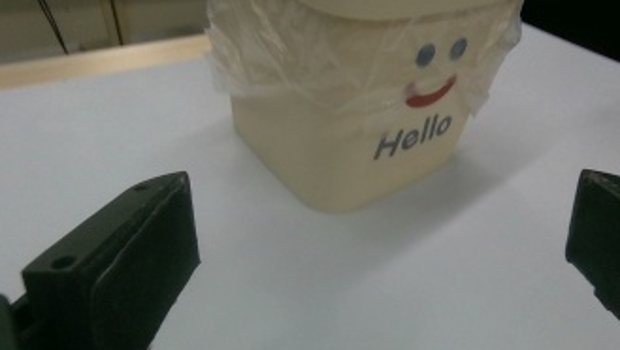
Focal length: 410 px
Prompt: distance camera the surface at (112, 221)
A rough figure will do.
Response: 7 cm

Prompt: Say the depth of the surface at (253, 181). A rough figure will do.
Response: 29 cm

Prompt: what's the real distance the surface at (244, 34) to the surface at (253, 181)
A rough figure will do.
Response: 10 cm

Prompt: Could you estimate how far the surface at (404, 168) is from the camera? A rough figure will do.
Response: 27 cm

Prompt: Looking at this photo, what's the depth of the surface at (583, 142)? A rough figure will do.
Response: 36 cm

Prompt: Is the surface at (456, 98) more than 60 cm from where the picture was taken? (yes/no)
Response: no

